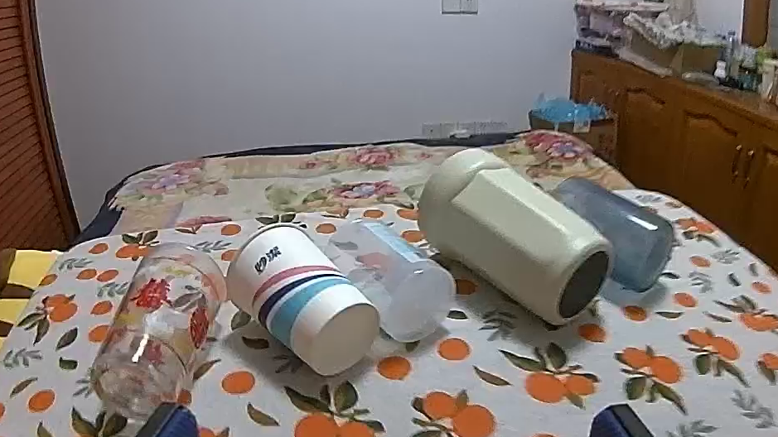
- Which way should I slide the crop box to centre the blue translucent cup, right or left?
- Right
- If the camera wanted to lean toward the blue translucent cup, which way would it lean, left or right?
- Right
